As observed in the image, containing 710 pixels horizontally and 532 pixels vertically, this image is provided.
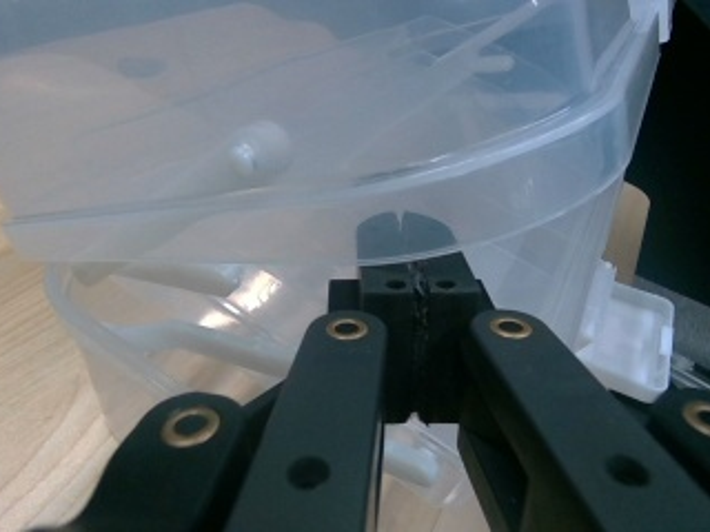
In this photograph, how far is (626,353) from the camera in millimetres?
222

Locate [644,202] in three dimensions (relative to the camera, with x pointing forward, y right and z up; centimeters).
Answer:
(51.4, 31.5, 6.9)

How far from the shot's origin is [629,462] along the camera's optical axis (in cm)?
5.1

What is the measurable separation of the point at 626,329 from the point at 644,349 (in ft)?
0.044

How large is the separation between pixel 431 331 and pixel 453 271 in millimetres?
13

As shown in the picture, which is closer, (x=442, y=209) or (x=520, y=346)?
(x=520, y=346)

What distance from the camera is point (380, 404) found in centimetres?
6.3

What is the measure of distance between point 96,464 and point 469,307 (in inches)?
8.45

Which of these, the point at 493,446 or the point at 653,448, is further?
the point at 493,446

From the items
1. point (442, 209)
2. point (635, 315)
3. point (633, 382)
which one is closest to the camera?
point (442, 209)

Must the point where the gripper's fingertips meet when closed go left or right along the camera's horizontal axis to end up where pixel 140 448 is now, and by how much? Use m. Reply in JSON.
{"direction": "left", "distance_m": 0.032}

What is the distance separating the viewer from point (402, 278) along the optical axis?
0.305 ft

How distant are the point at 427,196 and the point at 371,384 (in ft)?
0.139

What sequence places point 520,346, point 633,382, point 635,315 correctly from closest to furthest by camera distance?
point 520,346, point 633,382, point 635,315

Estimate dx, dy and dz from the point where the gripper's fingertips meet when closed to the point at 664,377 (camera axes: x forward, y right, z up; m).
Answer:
(0.103, 0.131, -0.055)

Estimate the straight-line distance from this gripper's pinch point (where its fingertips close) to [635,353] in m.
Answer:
0.176

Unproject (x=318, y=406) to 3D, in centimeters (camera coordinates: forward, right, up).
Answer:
(6.1, -0.5, -1.8)

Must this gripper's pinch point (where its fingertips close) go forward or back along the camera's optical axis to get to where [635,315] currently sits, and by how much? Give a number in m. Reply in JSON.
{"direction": "forward", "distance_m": 0.134}

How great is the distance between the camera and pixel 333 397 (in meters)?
0.063

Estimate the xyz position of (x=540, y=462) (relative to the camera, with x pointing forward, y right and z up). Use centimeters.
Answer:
(5.5, 2.2, -2.3)

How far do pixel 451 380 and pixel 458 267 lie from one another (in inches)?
0.87

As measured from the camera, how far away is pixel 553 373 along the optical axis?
66 millimetres

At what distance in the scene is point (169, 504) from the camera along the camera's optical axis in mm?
50

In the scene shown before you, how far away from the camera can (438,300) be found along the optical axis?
0.282 feet

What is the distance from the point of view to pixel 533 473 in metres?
0.057

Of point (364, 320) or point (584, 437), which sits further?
point (364, 320)
